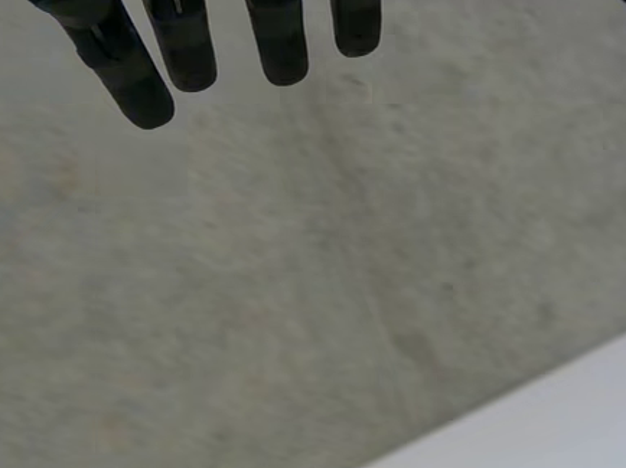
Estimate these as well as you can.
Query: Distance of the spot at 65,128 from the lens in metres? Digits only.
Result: 0.612
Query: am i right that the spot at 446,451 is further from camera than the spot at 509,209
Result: no
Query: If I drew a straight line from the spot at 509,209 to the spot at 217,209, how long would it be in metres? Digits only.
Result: 0.355
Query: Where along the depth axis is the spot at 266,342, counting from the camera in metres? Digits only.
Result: 0.624
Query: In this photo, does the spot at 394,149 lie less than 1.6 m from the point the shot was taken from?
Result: yes
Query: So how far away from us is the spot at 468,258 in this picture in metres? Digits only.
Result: 0.677
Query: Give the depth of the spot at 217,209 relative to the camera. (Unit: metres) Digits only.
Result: 0.630
